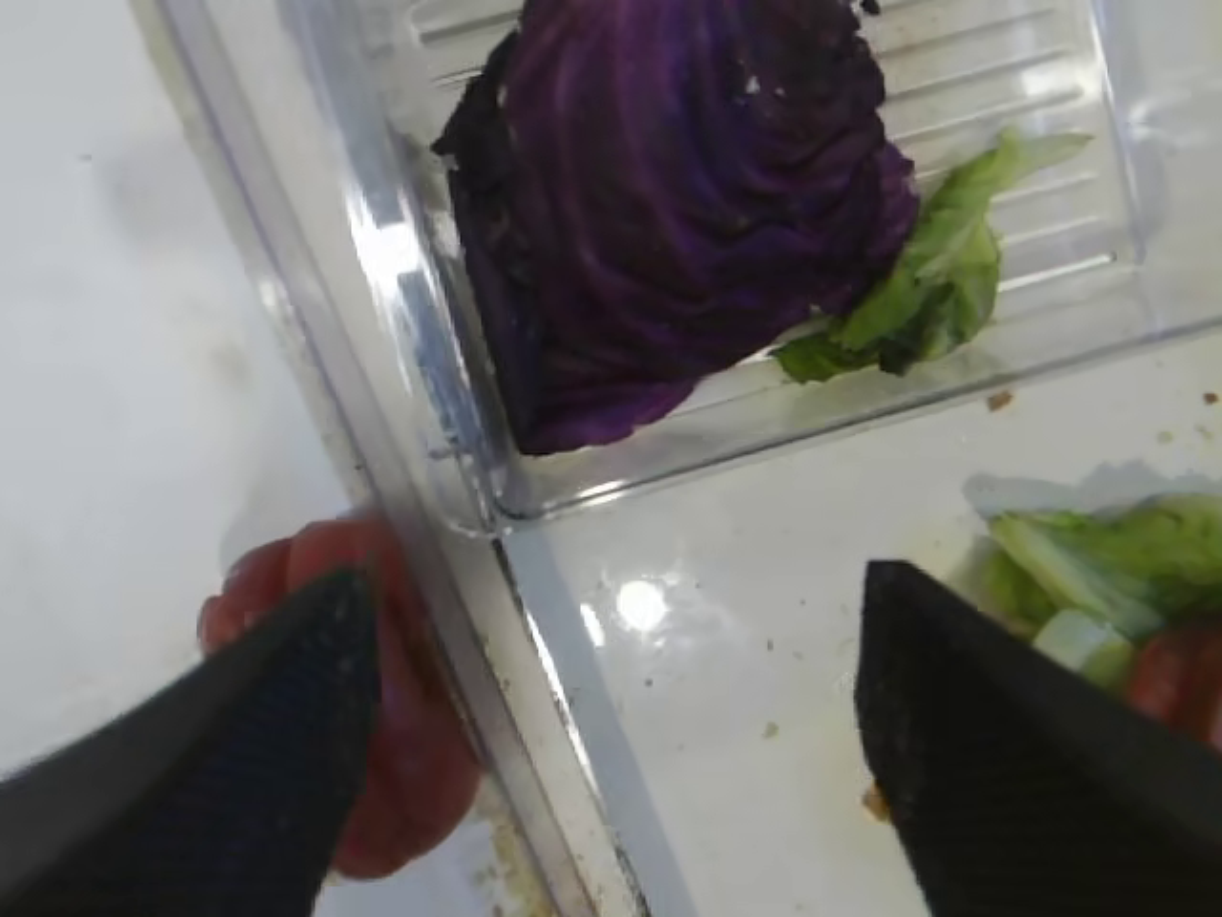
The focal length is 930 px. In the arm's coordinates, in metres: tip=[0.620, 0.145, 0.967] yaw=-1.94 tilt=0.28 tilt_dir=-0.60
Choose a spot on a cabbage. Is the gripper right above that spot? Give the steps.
Cabbage: at (680, 180)
Where the gripper would land: (580, 469)
Gap right in the picture ≈ 0.020 m
Gap up in the picture ≈ 0.069 m
Picture right, in the arm's axes = (cos(yaw), sin(yaw)) = (cos(-1.94), sin(-1.94)) = (-0.361, -0.933)
Picture up, in the arm's axes = (-sin(yaw), cos(yaw)) = (0.933, -0.361)
Move = gap right × picture right + gap up × picture up = 0.020 × (-0.361, -0.933) + 0.069 × (0.933, -0.361) = (0.057, -0.044) m
New position = tip + move = (0.620, 0.145) + (0.057, -0.044) = (0.677, 0.101) m
Distance to move = √(0.057² + (-0.044)²) = 0.072 m
Lined up (within 0.02 m)? 0.072 ≥ 0.02, so no
